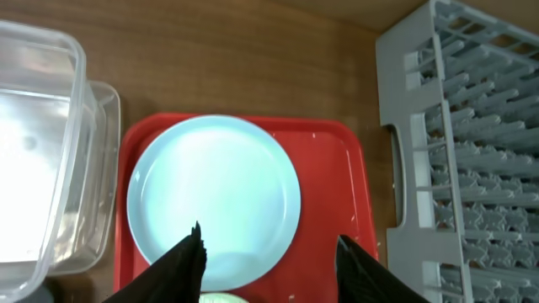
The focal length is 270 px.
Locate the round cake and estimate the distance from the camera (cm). Not in frame.
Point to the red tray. <333, 185>
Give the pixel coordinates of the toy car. No toy car in view.
